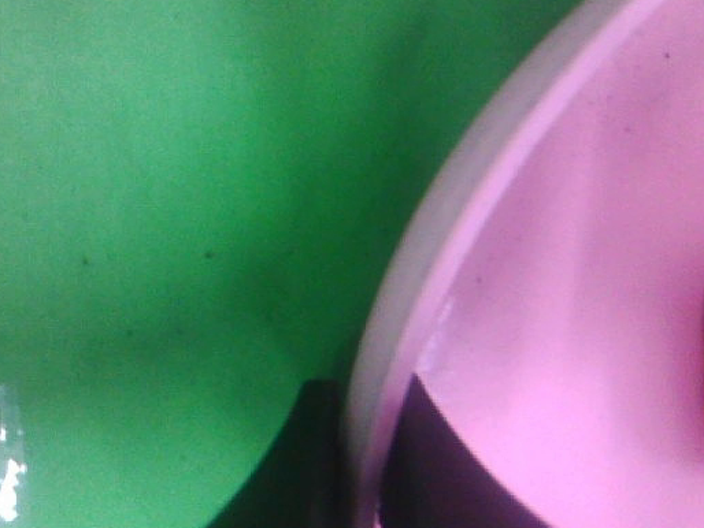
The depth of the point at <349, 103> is 109mm.
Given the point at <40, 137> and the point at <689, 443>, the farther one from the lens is the point at <689, 443>.
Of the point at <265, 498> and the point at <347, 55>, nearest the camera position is the point at <265, 498>.
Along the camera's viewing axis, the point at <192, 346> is 116mm out.
